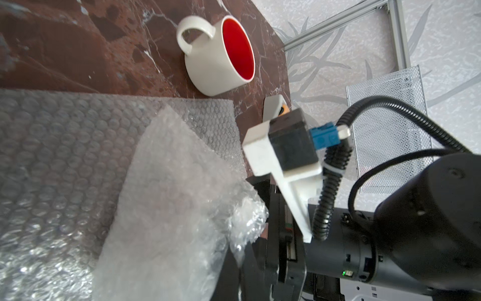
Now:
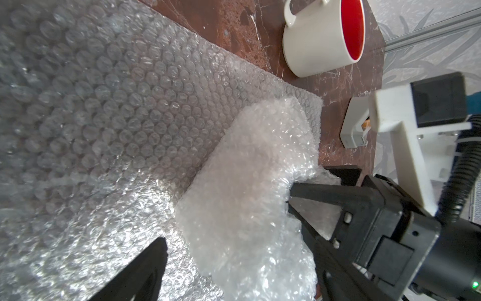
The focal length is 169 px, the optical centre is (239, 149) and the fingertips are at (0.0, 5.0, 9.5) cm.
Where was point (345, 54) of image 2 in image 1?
[239, 78]
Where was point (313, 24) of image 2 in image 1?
[206, 55]
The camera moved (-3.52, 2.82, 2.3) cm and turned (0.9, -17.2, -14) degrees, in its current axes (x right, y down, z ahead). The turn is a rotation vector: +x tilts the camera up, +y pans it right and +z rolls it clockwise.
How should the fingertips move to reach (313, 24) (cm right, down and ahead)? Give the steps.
In image 1: (206, 55)
Lens distortion: small
With the camera's turn undone = (206, 55) rotated by (-0.9, 17.2, 14) degrees = (280, 59)
Shift in y = 59 − 24 = 35 px
Pixels from centre = 59 − 149 = -90 px
Depth = (focal length × move down − pixels from centre × move ahead) / shift = (169 × 2.82 − (-90) × 2.3) / 35 = (476.58 − (-207)) / 35 = 683.58 / 35 = 19.5 cm
Right of the camera ≈ 8.6 cm
Down from the camera ≈ -13.5 cm
From the fingertips = (right, down, depth) − fingertips = (8.6, -13.5, 19.5) − (0.0, 5.0, 9.5) = (8.6, -18.5, 10.0) cm
Would the fingertips close on that exact spot? no
